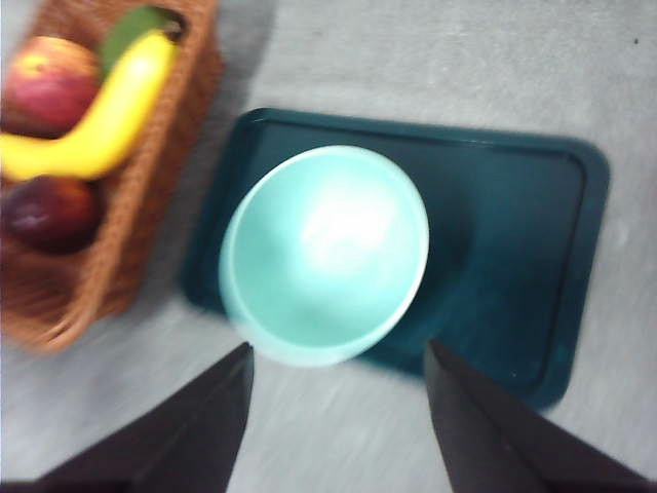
the spot at pixel (271, 341) distance from viewpoint ... 10 in.
point-to-point distance the spot at pixel (301, 58)–the basket at (124, 258) ... 8 in.
the basket at (124, 258) range from camera ... 13 in.
camera-to-spot at pixel (303, 351) distance ... 10 in.
range to the spot at pixel (412, 420) ... 11 in.
the spot at pixel (580, 290)–the spot at pixel (271, 341) distance ... 7 in.
measured depth of the spot at pixel (580, 290) ... 10 in.
the spot at pixel (301, 58) z-depth ... 15 in.
